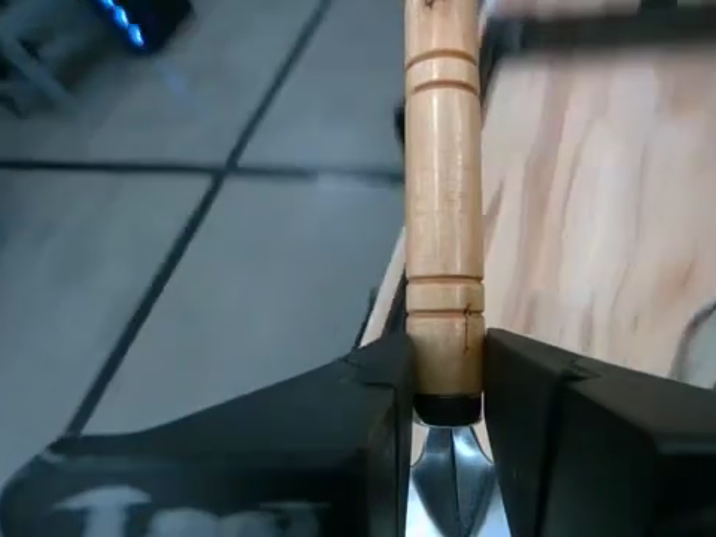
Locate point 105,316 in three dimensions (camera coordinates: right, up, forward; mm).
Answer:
(-937, -181, 1862)

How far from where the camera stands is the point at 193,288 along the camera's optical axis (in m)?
1.781

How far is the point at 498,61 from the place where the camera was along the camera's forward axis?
0.594 metres

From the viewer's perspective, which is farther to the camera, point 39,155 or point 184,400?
point 39,155

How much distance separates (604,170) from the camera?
0.454 m

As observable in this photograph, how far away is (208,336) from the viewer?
1.641m

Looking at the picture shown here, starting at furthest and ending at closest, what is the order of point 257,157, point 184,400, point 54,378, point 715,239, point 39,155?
point 39,155 → point 257,157 → point 54,378 → point 184,400 → point 715,239

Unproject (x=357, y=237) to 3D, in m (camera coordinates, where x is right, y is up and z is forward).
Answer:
(0.000, 0.103, 1.640)

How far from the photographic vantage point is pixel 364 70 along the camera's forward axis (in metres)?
2.146

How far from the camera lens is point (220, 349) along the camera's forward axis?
62.84 inches

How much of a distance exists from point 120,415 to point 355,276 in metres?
0.876

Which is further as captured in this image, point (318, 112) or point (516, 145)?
point (318, 112)

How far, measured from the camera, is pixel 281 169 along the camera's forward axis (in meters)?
1.969

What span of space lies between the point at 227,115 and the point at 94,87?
1216mm

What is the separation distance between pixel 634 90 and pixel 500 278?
266 mm

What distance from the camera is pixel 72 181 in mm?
2470

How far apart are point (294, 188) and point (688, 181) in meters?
1.577

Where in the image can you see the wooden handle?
(445, 379)
